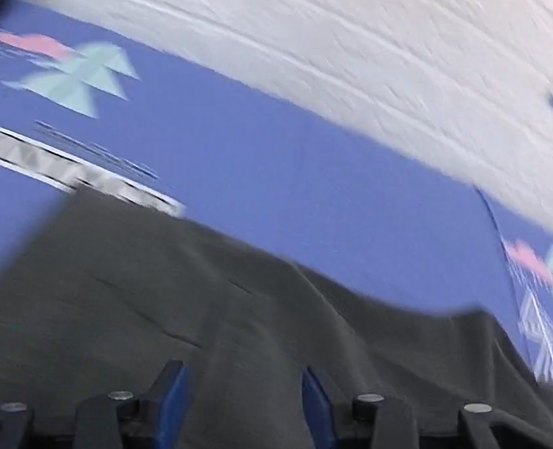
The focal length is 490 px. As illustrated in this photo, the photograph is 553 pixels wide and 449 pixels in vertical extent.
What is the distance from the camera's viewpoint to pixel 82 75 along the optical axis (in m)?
0.401

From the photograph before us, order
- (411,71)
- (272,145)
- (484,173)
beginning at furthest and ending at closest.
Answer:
(484,173)
(411,71)
(272,145)

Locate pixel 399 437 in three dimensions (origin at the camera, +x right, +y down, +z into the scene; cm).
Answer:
(2.3, 3.8, 8.0)

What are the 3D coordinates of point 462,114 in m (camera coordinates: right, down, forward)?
(0.238, -0.142, 0.582)

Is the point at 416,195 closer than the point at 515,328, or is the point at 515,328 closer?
the point at 515,328

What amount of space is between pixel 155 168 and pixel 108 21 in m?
0.319

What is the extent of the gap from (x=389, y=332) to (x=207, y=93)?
12.05 inches

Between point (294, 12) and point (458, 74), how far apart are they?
21.1 centimetres

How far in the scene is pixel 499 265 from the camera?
0.466 metres

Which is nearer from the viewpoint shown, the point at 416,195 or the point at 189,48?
the point at 416,195

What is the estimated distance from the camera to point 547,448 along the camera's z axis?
0.232 feet

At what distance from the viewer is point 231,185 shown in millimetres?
368

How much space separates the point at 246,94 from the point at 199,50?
0.113m

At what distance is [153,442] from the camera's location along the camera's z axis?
85mm

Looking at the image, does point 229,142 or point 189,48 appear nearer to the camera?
point 229,142

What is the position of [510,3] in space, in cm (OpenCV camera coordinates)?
(28.0, -26.5, 49.1)

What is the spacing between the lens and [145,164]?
0.343 meters

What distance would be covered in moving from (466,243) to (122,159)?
33.3 cm

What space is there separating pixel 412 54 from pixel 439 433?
1.761 feet

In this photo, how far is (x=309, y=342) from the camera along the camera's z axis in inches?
9.66

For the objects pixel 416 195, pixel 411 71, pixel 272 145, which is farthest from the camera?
pixel 411 71

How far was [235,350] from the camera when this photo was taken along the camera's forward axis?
0.736ft

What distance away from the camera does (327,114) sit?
0.604 m
